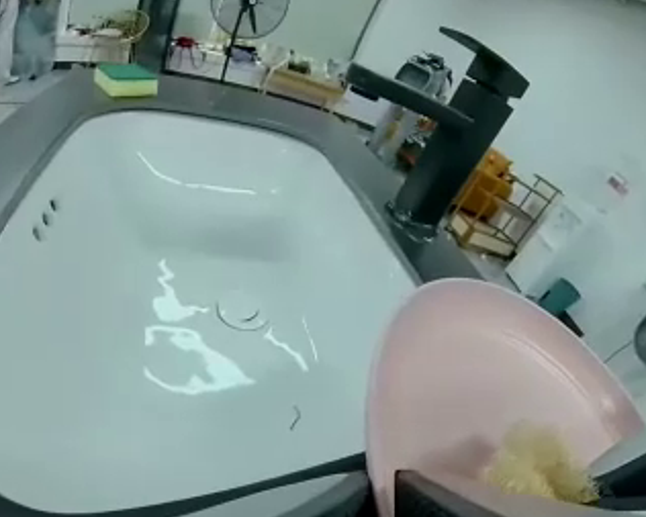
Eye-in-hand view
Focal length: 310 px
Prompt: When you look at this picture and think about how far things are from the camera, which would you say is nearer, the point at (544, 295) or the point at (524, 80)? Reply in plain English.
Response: Looking at the point at (544, 295) and the point at (524, 80), what sits nearer the lens is the point at (524, 80).

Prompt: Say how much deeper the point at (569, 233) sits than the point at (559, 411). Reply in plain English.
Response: Along the optical axis, the point at (569, 233) is offset behind the point at (559, 411) by 1.66 meters.

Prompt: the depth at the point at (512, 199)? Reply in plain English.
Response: Looking through the camera, the point at (512, 199) is about 2.60 meters away.

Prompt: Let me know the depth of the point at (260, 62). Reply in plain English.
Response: The point at (260, 62) has a depth from the camera of 3.39 meters.

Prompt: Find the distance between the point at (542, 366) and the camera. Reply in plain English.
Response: The depth at the point at (542, 366) is 0.17 meters.

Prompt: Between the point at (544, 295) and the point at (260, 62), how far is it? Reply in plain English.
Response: Straight-line distance, the point at (260, 62) to the point at (544, 295): 3.78 meters.

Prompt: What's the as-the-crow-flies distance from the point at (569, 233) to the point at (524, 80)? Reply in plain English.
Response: Measured point to point, the point at (569, 233) and the point at (524, 80) are 2.23 meters apart.

